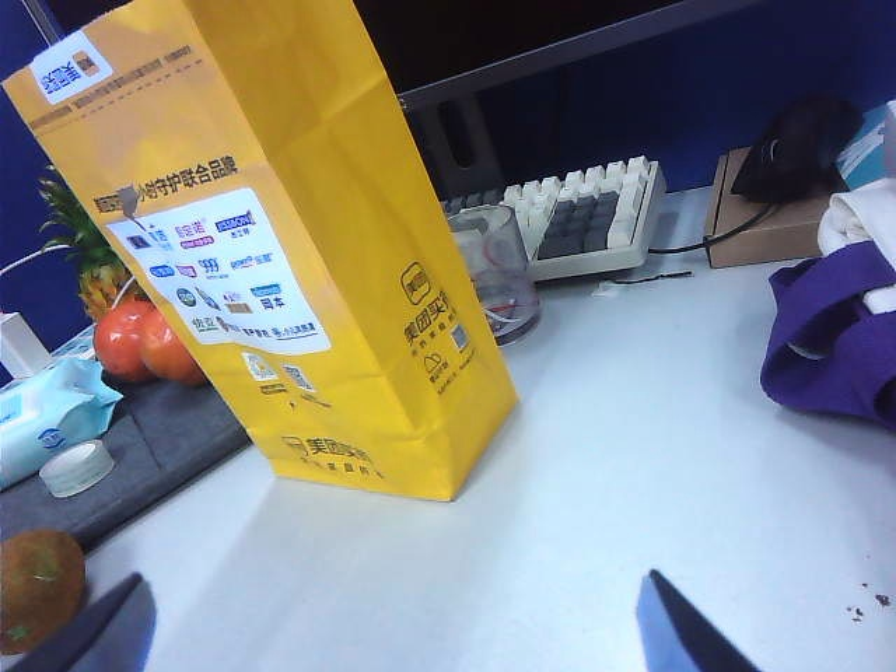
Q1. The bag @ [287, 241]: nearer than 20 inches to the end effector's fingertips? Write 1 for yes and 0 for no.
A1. 1

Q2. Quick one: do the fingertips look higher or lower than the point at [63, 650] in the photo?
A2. higher

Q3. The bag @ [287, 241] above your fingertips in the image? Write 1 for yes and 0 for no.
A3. 1

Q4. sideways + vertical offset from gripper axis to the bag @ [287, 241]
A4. left by 2.8 inches, down by 1.3 inches

